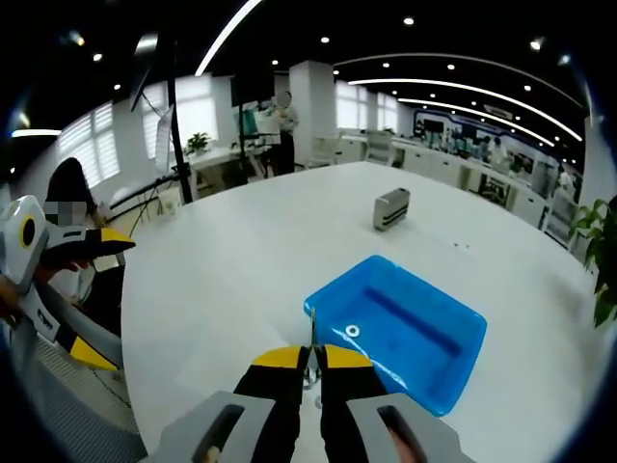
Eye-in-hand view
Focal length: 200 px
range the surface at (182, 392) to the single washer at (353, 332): 0.2 metres.
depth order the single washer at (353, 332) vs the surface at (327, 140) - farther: The surface at (327, 140).
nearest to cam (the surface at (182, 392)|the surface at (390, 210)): The surface at (182, 392).
